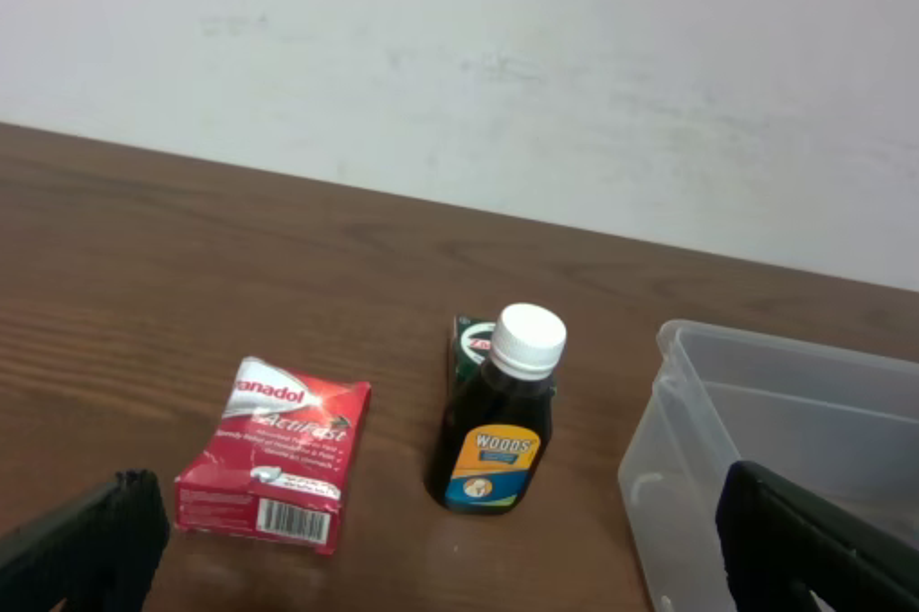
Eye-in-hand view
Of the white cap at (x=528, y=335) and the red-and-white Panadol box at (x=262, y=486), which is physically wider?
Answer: The red-and-white Panadol box.
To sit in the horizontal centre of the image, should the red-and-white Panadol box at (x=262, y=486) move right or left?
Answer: Right.
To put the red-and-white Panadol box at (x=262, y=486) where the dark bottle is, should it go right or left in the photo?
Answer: Right.
